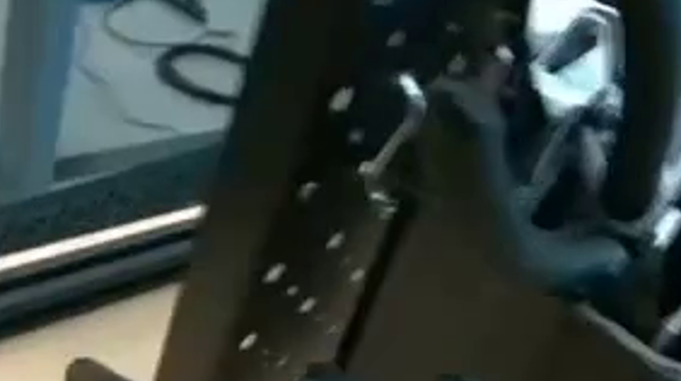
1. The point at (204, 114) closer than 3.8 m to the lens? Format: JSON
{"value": true}
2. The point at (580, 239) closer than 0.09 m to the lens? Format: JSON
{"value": false}
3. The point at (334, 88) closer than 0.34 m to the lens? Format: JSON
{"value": true}
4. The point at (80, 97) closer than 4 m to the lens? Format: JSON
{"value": true}
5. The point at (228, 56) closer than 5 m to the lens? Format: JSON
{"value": true}
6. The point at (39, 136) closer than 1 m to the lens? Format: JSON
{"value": false}
